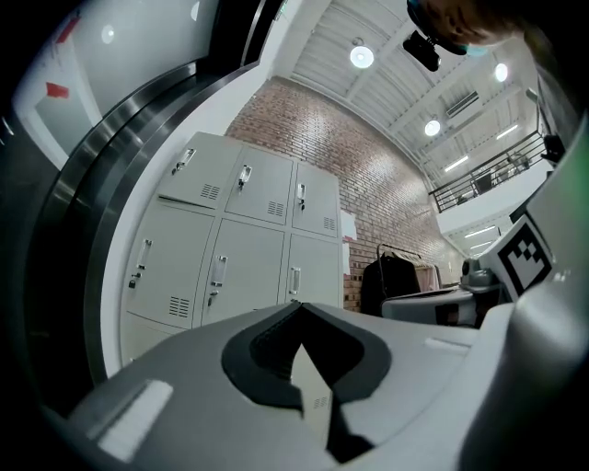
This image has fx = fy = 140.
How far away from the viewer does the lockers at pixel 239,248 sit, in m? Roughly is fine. It's 0.51 m away.
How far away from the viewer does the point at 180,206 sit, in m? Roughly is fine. It's 0.46 m away.
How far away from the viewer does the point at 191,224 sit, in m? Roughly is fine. It's 0.46 m away.
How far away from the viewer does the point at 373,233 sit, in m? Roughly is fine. It's 1.48 m away.
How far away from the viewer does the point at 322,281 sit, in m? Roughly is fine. It's 0.60 m away.
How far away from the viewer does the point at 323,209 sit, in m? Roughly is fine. It's 0.73 m away.
